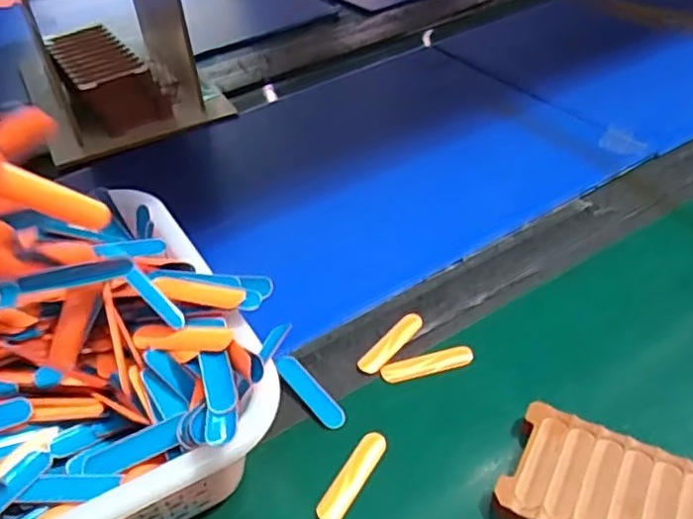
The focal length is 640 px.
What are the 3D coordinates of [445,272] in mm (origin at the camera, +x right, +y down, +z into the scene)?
(77, 10, 494)

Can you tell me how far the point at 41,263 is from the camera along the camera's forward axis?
322mm

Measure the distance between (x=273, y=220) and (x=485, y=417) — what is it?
0.312m

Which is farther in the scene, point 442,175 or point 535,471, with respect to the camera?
point 442,175

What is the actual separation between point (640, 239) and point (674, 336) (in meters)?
0.086

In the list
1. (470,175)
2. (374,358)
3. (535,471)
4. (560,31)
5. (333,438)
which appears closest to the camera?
(535,471)

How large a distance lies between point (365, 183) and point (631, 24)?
1.182 feet

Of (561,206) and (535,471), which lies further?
(561,206)

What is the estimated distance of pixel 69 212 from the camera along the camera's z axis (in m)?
0.302

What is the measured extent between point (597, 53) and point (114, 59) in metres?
0.521

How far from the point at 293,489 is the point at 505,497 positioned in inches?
4.71

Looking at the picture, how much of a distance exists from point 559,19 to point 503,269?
1.353 feet

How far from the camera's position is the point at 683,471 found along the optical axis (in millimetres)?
352

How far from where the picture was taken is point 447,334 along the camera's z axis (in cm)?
45.4

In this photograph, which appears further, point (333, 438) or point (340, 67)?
point (340, 67)

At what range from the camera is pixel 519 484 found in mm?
350

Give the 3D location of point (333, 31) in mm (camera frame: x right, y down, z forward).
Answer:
(-18, -312, 880)

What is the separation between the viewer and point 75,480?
0.316 m

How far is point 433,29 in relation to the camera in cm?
82.8

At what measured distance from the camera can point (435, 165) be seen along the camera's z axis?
654mm

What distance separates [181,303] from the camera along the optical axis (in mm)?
361

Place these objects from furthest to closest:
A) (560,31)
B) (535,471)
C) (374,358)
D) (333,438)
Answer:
1. (560,31)
2. (374,358)
3. (333,438)
4. (535,471)

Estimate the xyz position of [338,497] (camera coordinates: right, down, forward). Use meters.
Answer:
(-0.005, 0.135, 0.360)
